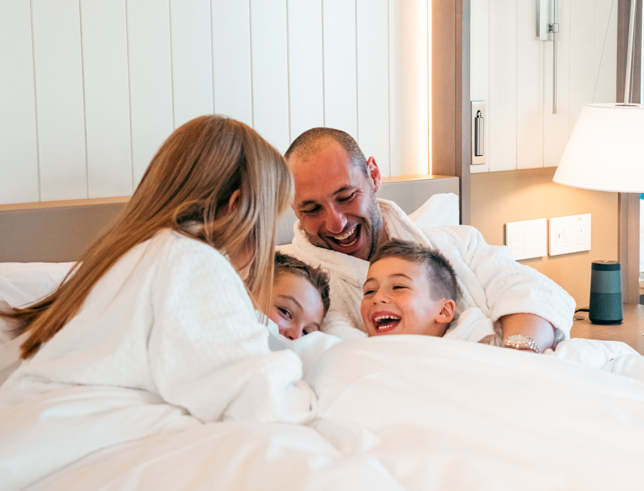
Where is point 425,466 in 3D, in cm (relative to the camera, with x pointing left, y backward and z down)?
(-12, -75, 27)

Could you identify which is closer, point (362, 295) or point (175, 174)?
point (175, 174)

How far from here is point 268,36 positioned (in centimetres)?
180

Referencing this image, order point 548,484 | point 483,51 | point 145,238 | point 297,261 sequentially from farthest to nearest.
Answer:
point 483,51
point 297,261
point 145,238
point 548,484

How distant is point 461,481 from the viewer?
2.35 feet

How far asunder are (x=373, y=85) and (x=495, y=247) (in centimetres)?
70

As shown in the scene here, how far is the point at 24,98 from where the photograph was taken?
4.84 ft

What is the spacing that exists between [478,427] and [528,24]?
6.09 ft

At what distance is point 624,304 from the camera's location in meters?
2.38

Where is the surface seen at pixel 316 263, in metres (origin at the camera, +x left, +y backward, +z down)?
(0.01, -1.55, 0.04)

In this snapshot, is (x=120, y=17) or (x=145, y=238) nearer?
(x=145, y=238)

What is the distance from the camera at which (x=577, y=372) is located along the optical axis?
3.15ft

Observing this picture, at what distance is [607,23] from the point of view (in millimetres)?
2459

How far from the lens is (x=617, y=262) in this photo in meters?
2.05

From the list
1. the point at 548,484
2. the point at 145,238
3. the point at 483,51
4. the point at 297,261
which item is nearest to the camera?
the point at 548,484

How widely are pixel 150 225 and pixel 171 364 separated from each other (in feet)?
0.74

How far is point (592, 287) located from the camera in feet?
6.78

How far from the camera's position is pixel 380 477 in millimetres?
685

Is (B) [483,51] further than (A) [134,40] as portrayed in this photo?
Yes

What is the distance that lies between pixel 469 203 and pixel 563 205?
0.53m

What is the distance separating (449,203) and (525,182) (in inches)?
19.4

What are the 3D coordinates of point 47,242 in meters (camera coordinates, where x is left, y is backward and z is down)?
(0.62, -1.41, -0.01)

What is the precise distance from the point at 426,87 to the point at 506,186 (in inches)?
18.4
